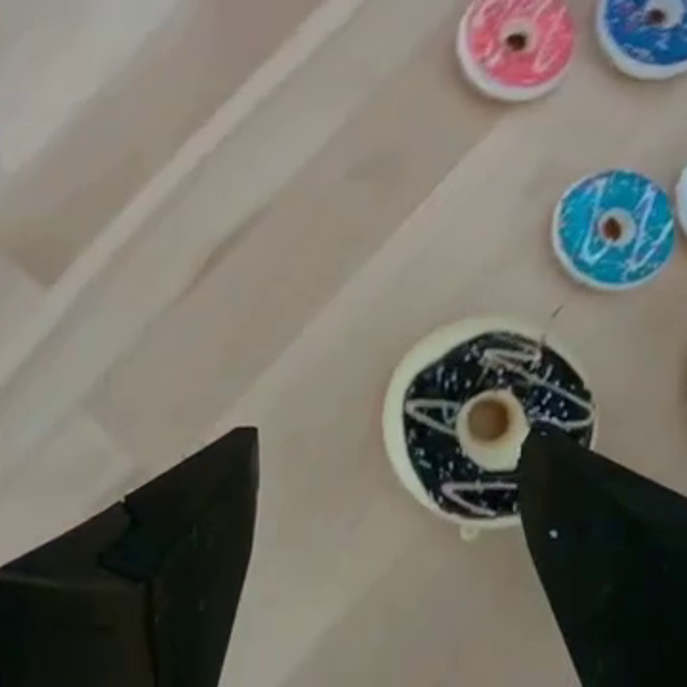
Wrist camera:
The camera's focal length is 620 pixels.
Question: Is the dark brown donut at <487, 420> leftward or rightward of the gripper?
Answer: Right

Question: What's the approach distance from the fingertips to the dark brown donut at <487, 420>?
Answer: About 123 millimetres

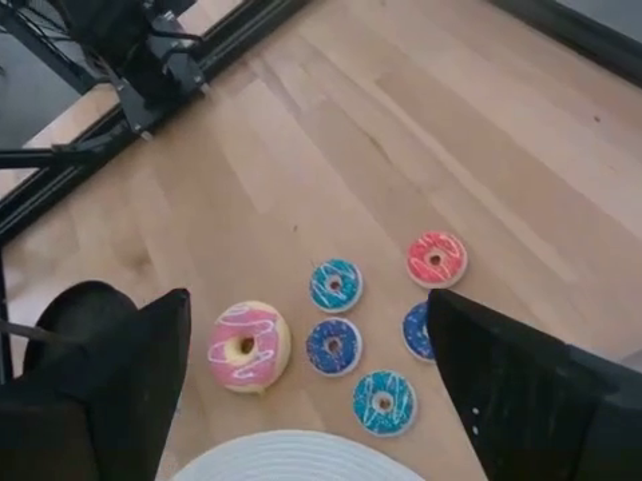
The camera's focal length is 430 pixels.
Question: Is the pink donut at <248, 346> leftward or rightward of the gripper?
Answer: Left

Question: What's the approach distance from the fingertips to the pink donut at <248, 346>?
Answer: About 248 millimetres

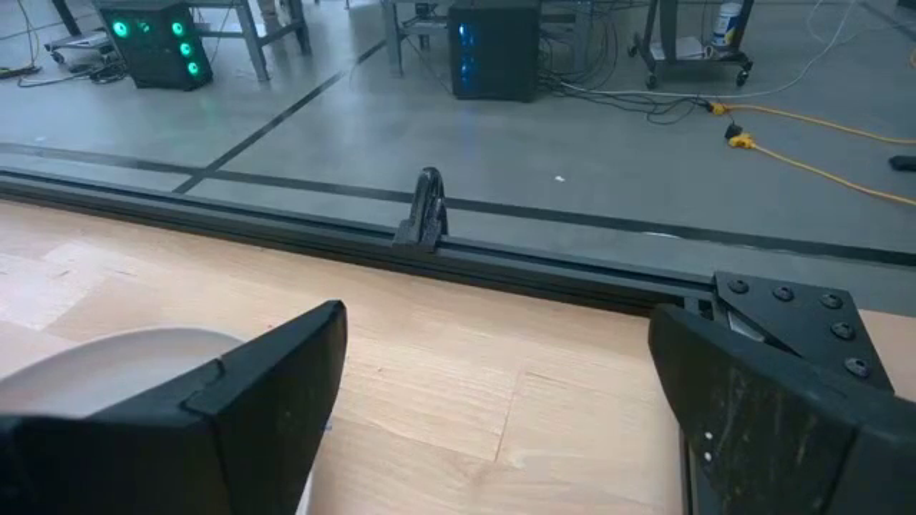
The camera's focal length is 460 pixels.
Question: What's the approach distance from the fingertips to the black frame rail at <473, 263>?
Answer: About 159 millimetres

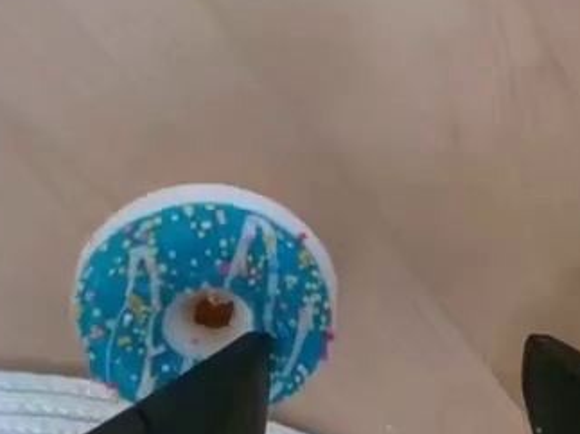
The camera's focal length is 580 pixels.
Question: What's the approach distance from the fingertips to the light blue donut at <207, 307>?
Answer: About 9 millimetres

